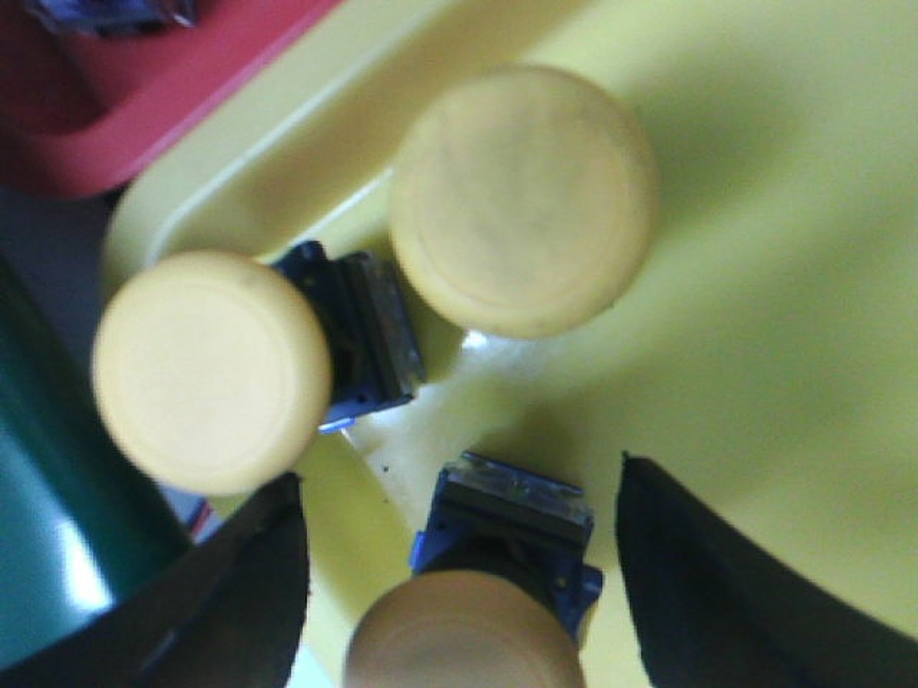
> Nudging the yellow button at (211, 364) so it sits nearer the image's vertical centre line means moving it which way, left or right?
right
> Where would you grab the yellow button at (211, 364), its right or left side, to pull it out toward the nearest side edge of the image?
left
